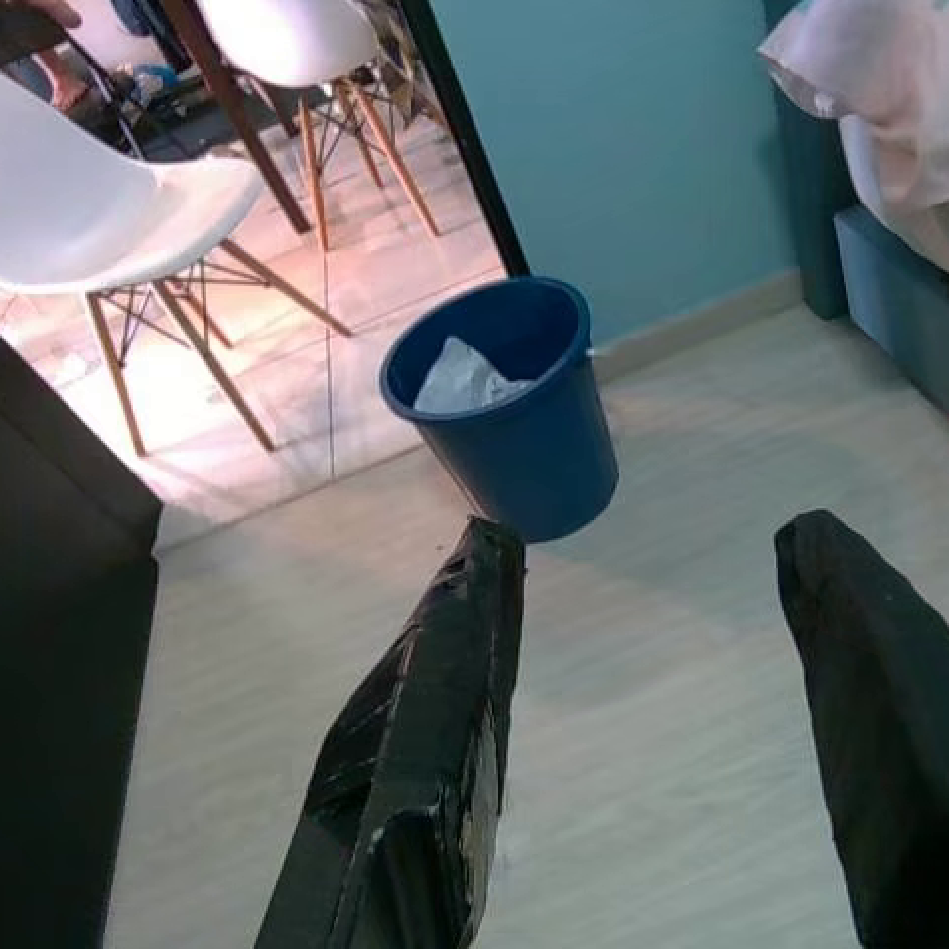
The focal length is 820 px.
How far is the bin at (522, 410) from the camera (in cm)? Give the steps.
Real size ≈ 22.9 cm
Edge pixels: (419, 430), (597, 397)
Size in pixels = √((597 - 419)² + (430 - 397)²) = 181 px
Distance = focal length · real size / size in pixels = 820 · 22.9 / 181 = 103.7 cm
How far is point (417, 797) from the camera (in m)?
0.061
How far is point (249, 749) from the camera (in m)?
1.011
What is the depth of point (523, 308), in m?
1.132
